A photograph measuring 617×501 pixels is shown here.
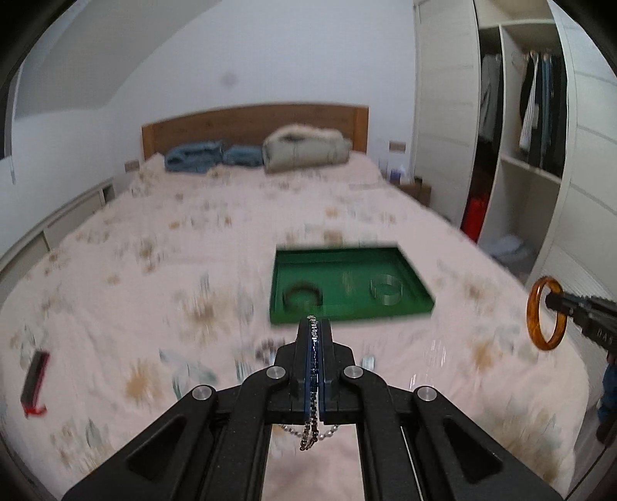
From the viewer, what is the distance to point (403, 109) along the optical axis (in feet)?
5.423

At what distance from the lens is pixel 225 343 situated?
34.8 centimetres

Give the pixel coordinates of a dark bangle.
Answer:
[303,297]

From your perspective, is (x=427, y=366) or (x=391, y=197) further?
(x=391, y=197)

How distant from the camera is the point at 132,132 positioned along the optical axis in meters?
1.347

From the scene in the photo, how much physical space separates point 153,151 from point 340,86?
1603 mm

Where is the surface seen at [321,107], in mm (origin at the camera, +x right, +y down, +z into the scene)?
(60, -1196, 1548)

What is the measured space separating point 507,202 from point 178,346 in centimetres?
183.9

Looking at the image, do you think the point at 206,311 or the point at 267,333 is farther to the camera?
the point at 206,311

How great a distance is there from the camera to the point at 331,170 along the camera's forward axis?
134.3cm

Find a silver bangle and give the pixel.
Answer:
(386, 289)

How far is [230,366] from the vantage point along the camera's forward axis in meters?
0.313

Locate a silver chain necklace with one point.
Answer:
[313, 385]

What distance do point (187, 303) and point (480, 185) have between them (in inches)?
69.94

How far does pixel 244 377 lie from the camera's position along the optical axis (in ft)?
0.982

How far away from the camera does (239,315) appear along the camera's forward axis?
1.324 feet

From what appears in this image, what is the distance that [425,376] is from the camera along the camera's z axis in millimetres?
303

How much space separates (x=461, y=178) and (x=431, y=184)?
376mm

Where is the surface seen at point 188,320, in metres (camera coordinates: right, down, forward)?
(-0.228, 0.104, 0.382)

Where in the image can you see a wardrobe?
[532, 116]

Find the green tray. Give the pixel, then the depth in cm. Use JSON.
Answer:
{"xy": [386, 314], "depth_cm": 39.2}

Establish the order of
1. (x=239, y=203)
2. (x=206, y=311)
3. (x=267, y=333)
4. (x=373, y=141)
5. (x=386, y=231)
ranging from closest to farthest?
(x=267, y=333), (x=206, y=311), (x=386, y=231), (x=239, y=203), (x=373, y=141)
